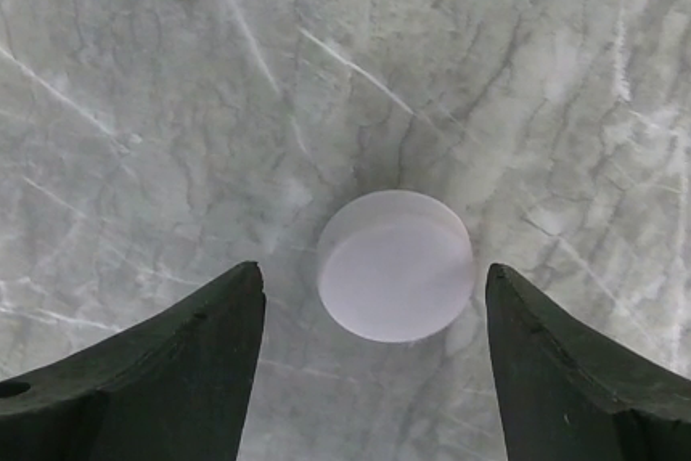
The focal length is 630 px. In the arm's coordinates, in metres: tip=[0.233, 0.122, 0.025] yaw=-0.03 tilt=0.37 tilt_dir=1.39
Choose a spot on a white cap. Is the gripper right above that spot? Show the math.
White cap: at (394, 251)
Going straight down, the gripper lands at: (371, 279)
Offset right in the picture ≈ 0.006 m
Offset up in the picture ≈ 0.009 m
Picture right, in the arm's axes = (cos(yaw), sin(yaw)) = (cos(-0.03), sin(-0.03)) = (1.000, -0.030)
Picture up, in the arm's axes = (-sin(yaw), cos(yaw)) = (0.030, 1.000)
Move = offset right · picture right + offset up · picture up = 0.006 · (1.000, -0.030) + 0.009 · (0.030, 1.000) = (0.006, 0.009) m
New position = tip + move = (0.233, 0.122) + (0.006, 0.009) = (0.239, 0.131) m
Distance to move = √(0.006² + 0.009²) = 0.011 m
Lined up (within 0.02 m)? 0.011 < 0.02, so yes
